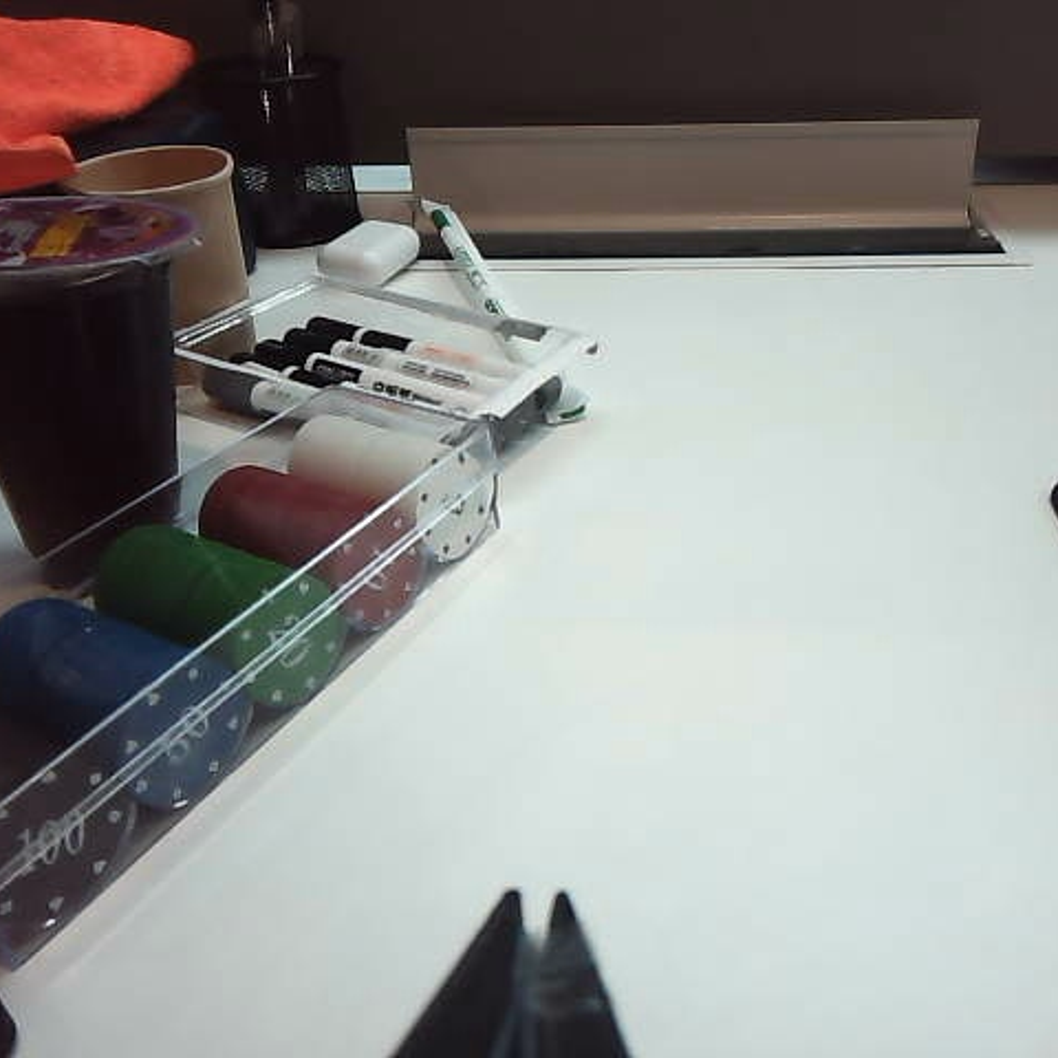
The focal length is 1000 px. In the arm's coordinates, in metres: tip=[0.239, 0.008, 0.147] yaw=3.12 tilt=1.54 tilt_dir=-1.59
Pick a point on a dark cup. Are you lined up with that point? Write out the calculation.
Dark cup: pixel (60, 364)
Where the gripper would land if it went straight down: below the image
Gap right in the image ≈ -0.162 m
Gap up in the image ≈ 0.215 m
Image right, in the arm's axes = (cos(yaw), sin(yaw)) = (cos(3.12), sin(3.12)) = (-1.000, 0.022)
Image up, in the arm's axes = (-sin(yaw), cos(yaw)) = (-0.022, -1.000)
Move = gap right × image right + gap up × image up = -0.162 × (-1.000, 0.022) + 0.215 × (-0.022, -1.000) = (0.157, -0.219) m
Target = tip + move = (0.239, 0.008) + (0.157, -0.219) = (0.396, -0.211) m
Distance to move = √(0.157² + (-0.219)²) = 0.269 m
Lined up (within 0.02 m)? 0.269 ≥ 0.02, so no
